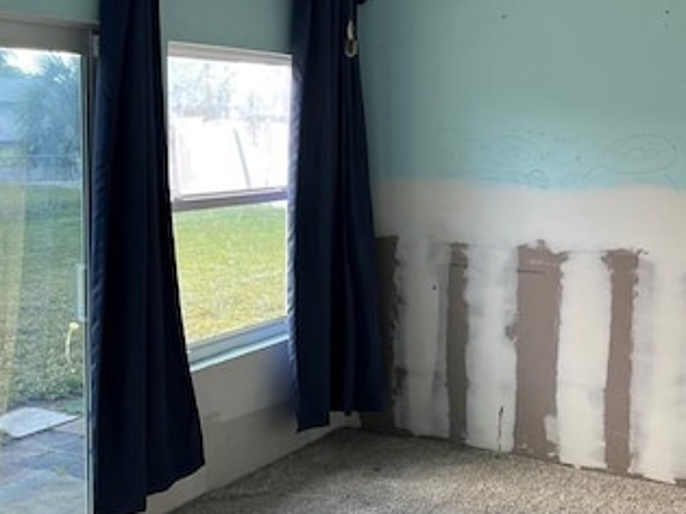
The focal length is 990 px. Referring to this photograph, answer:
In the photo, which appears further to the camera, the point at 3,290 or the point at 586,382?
the point at 586,382

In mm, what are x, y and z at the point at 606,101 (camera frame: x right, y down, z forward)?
(1159, -685, 4322)

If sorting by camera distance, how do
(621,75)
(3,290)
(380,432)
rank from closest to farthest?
(3,290)
(621,75)
(380,432)

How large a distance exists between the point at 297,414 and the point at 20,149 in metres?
1.87

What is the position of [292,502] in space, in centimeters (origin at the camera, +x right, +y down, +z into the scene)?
(-21, 101, 411)

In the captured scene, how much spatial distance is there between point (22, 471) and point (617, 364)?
8.32 ft

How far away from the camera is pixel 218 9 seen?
13.4 ft

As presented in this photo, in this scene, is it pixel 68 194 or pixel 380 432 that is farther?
pixel 380 432

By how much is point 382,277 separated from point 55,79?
208 centimetres

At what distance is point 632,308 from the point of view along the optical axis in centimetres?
435

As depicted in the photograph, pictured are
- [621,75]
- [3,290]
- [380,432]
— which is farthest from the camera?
[380,432]

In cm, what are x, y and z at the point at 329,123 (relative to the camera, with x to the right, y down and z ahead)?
(-6, -61, 449)

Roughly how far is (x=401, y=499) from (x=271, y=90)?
191 cm

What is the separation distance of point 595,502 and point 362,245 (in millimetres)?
1544

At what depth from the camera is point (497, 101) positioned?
4.59 meters

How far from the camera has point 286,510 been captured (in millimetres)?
4021

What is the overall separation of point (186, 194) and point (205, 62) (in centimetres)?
57

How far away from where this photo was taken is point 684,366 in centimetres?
426

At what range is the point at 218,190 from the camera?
4230 millimetres

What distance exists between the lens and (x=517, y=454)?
15.5 feet

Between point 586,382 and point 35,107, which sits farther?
point 586,382

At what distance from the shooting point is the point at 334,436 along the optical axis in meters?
4.99

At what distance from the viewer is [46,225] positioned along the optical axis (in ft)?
11.4
